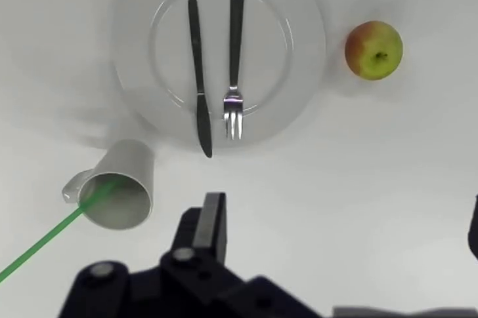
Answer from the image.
Q: If the image is cropped to the columns between its left edge and the green straw's center, is the apple's center inside the crop? Answer in JSON.
A: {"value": "no"}
Q: If this photo were rotated 90 degrees clockwise, would the green straw end up nearer the top or bottom? Answer in JSON.
A: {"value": "top"}
Q: Turned upside down by a half turn, would the image show the apple in its right half? Answer in JSON.
A: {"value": "no"}
Q: If a horizontal line sweeps down the photo from its top edge, which would it touch first, the green straw or the apple? Answer in JSON.
A: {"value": "the apple"}
